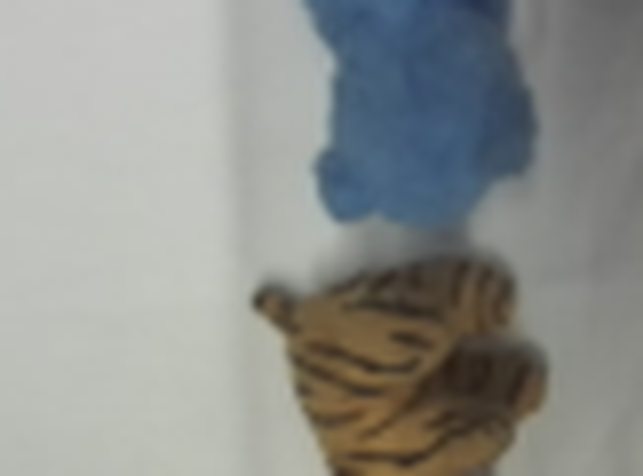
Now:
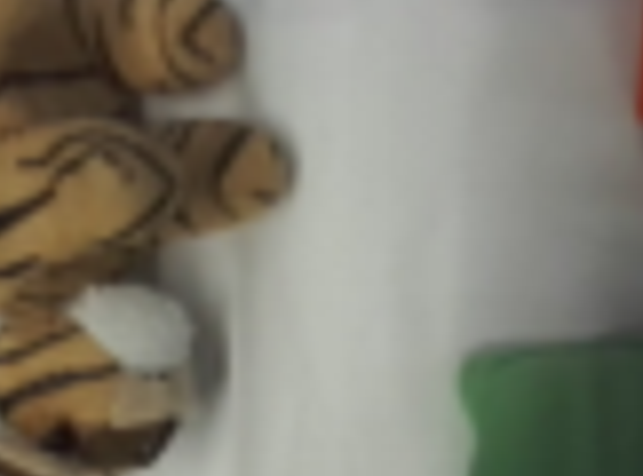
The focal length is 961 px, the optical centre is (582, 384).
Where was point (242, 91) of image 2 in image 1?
[511, 328]
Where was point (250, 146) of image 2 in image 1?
[530, 378]
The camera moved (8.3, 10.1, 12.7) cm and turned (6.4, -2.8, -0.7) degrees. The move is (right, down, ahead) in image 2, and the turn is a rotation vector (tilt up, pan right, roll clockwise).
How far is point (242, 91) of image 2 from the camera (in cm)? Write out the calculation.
In image 1: (511, 328)
Lens distortion: small
With the camera's turn undone = (511, 328) rotated by (-6.4, 2.8, 0.7) degrees = (558, 435)
Disparity in y = 435 - 91 = 344 px
Pixels from centre = 435 - 384 = 51 px
Depth = (focal length × move down - pixels from centre × move ahead) / disparity = (961 × 10.1 - 51 × 12.7) / 344 = (9706.1 - 647.7) / 344 = 9058.4 / 344 = 26.3 cm
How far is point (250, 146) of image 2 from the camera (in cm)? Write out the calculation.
In image 1: (530, 378)
Lens distortion: small
With the camera's turn undone = (530, 378) rotated by (-6.4, 2.8, 0.7) degrees = (576, 485)
Disparity in y = 485 - 146 = 339 px
Pixels from centre = 485 - 384 = 101 px
Depth = (focal length × move down - pixels from centre × move ahead) / disparity = (961 × 10.1 - 101 × 12.7) / 339 = (9706.1 - 1282.7) / 339 = 8423.4 / 339 = 24.8 cm
